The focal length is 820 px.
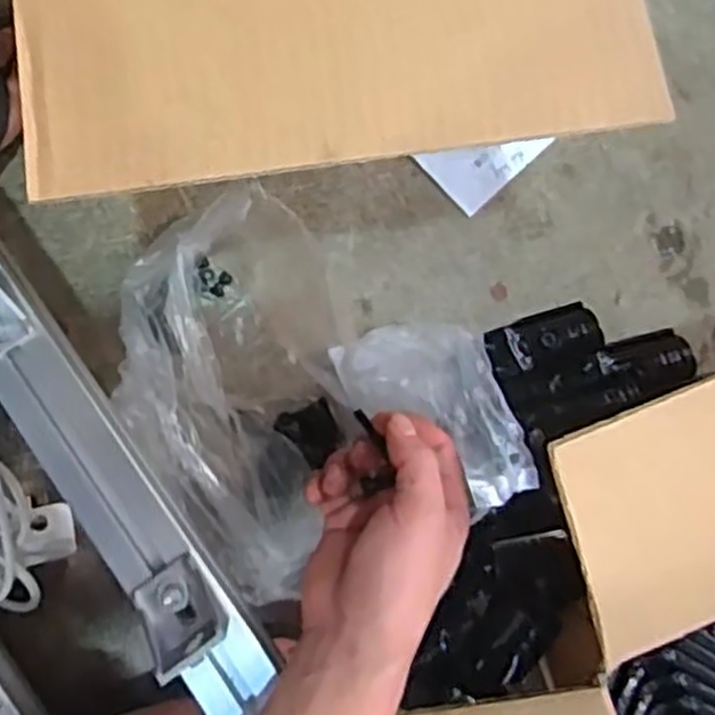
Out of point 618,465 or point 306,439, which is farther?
point 306,439

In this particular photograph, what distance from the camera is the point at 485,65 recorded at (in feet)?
1.083

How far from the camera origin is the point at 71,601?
1.881ft

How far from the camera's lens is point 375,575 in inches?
16.05

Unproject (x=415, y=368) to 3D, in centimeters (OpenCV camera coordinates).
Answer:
(3.2, 0.4, 48.8)

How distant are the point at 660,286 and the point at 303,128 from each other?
388mm

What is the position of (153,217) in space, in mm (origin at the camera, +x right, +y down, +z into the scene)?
(-153, -106, 591)

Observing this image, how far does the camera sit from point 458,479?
17.89 inches

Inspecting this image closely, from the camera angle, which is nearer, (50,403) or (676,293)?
(50,403)

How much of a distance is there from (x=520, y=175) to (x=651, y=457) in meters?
0.272

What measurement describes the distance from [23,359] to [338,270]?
0.243 meters

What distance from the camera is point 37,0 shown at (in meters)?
0.310

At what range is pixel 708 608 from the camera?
0.465 meters

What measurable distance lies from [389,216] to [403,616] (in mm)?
311

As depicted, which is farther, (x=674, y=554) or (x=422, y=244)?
(x=422, y=244)

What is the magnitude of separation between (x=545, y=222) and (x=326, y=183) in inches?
6.54

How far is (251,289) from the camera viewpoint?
591mm

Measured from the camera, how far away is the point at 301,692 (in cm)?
39.9

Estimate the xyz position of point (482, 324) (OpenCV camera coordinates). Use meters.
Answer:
(0.089, -0.028, 0.610)

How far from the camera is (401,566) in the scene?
1.333 feet

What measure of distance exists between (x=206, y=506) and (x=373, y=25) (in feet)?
1.046
